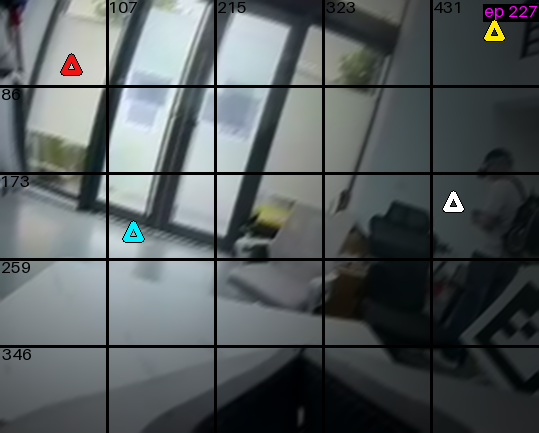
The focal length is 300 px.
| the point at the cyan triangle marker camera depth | 289 cm. |
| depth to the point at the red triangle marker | 264 cm. |
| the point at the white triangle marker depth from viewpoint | 271 cm. |
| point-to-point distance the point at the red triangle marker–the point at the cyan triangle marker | 187 cm. |
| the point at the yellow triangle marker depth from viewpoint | 236 cm. |
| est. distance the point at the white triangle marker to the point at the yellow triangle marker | 197 cm. |
